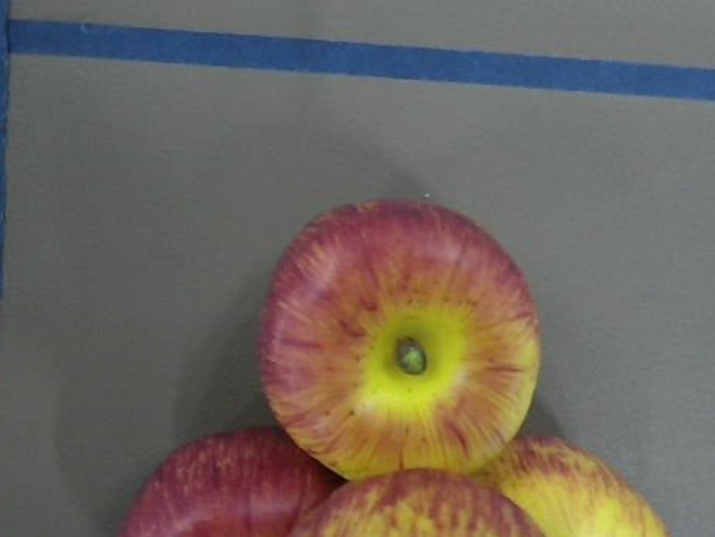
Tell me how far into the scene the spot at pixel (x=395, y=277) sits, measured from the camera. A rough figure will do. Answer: 0.16 metres
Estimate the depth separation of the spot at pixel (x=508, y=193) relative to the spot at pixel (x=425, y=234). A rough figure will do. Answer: 0.05 metres
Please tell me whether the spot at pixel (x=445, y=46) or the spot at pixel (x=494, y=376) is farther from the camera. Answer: the spot at pixel (x=445, y=46)
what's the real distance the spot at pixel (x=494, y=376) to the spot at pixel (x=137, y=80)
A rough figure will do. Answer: 0.13 metres
